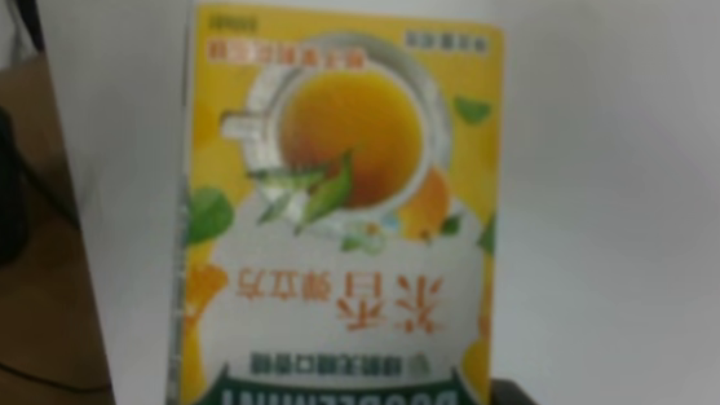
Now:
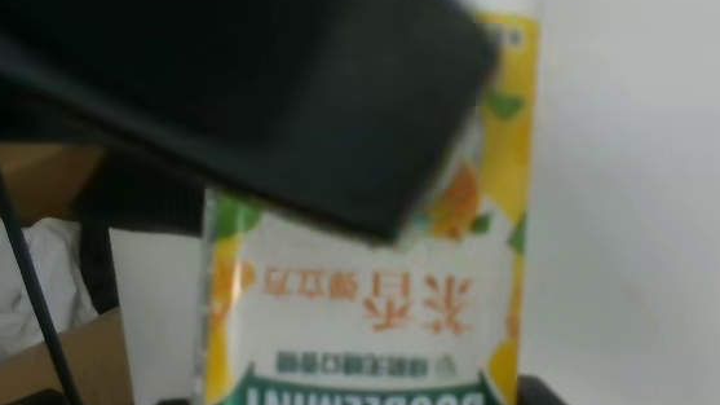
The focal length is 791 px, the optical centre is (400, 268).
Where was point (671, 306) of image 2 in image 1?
[649, 4]
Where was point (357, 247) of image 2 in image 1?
moved
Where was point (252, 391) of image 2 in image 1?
moved
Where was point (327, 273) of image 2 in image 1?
moved
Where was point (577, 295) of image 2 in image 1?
out of view
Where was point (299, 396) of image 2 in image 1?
moved
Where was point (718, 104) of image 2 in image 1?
out of view
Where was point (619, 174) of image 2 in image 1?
out of view
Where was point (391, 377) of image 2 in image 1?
moved
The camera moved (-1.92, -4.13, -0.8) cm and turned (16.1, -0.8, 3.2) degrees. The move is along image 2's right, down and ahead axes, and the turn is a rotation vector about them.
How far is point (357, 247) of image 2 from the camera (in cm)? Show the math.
In image 1: it moved, so can't triangulate
Estimated depth: about 10.2 cm
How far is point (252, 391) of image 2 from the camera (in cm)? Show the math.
In image 1: it moved, so can't triangulate
Estimated depth: about 10.1 cm
